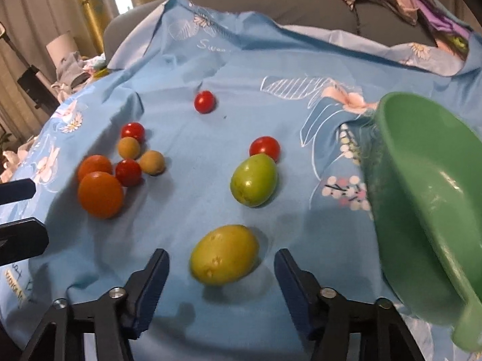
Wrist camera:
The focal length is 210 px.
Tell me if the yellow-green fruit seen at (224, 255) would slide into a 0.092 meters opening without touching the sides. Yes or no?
yes
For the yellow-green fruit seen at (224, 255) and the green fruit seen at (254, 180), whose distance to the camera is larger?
the green fruit
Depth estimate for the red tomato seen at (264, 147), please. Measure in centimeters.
17.6 centimeters
